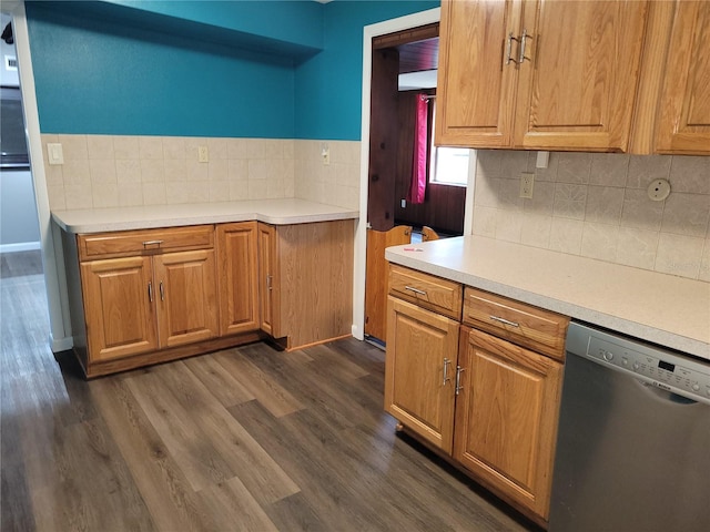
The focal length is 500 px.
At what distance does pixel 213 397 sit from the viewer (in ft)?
8.64

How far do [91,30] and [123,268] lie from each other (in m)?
1.42

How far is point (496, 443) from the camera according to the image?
70.5 inches

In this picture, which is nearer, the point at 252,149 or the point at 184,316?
the point at 184,316

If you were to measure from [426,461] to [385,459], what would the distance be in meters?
0.17

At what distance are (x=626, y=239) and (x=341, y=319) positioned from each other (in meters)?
1.95

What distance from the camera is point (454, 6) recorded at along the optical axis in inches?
80.8

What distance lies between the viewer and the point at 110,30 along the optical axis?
2.96 metres

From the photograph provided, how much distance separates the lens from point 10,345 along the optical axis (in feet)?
10.6

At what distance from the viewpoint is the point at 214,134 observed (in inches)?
137

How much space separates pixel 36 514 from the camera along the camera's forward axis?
178 cm

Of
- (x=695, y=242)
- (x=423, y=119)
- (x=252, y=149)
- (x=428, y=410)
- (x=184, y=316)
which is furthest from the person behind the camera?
(x=423, y=119)

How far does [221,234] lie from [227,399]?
96 centimetres

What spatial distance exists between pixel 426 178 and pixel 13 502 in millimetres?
6787

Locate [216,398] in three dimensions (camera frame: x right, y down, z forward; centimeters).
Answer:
(-72, 69, 262)

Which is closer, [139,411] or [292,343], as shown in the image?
[139,411]

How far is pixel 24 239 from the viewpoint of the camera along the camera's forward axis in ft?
19.3

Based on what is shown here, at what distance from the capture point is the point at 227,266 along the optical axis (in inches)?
120

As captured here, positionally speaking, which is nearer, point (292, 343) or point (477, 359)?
point (477, 359)

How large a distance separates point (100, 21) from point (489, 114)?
7.75ft

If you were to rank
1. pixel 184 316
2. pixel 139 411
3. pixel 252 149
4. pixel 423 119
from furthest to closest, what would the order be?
pixel 423 119, pixel 252 149, pixel 184 316, pixel 139 411

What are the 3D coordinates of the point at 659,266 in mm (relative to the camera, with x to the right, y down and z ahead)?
(1102, 2, 1827)

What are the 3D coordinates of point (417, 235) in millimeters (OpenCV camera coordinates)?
(820, -399, 6602)
